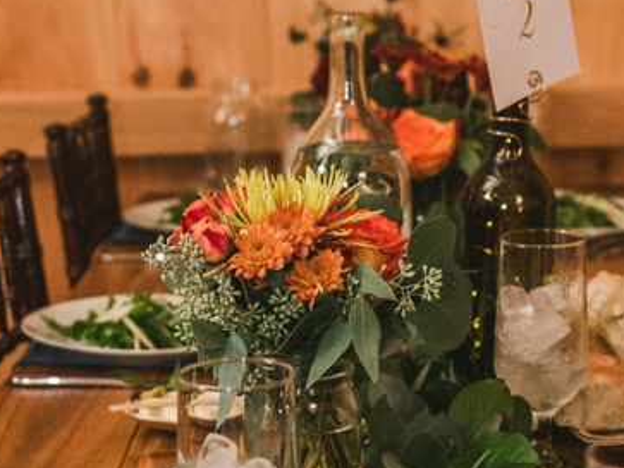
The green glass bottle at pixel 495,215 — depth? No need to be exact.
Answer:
1.8 m
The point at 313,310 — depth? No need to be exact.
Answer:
1.4 m
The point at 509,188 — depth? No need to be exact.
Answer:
1.8 m
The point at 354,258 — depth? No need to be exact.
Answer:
1.5 m
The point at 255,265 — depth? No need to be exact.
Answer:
1.4 m
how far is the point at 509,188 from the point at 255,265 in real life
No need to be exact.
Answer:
0.4 m
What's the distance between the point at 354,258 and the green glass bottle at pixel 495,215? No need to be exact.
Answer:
0.4 m
